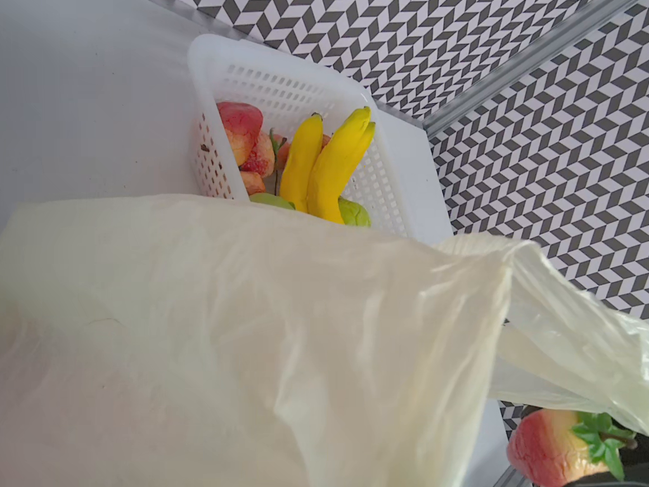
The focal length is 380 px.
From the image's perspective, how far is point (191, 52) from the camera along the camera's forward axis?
0.358 m

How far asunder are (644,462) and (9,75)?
54.1 centimetres

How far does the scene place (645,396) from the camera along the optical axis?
0.501ft

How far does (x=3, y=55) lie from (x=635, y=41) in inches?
33.63

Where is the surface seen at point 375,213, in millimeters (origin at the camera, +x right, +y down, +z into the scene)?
(76, -34, 529)

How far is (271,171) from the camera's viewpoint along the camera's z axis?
461 mm

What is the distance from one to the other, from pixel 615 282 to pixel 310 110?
0.607 m

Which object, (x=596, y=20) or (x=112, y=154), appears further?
(x=596, y=20)

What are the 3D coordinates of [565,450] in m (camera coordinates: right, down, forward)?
(0.138, 0.110, 0.192)

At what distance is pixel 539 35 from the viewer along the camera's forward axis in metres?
0.736

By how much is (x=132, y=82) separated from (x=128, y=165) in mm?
93

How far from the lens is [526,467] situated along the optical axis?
0.681 feet

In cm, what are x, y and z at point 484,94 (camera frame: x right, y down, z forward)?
(33.7, -28.2, 81.5)

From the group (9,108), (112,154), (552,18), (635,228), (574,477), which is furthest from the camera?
(552,18)

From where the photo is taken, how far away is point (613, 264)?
25.86 inches

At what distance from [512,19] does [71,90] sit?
2.163 feet

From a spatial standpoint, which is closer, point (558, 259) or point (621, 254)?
point (621, 254)

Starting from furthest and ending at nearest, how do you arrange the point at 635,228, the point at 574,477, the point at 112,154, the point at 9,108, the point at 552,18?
the point at 552,18 > the point at 635,228 > the point at 112,154 > the point at 9,108 > the point at 574,477

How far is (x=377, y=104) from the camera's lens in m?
0.797

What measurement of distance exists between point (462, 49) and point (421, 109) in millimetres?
149

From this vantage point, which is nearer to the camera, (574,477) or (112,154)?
(574,477)

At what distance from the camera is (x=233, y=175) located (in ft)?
1.102

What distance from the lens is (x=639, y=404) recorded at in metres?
0.153
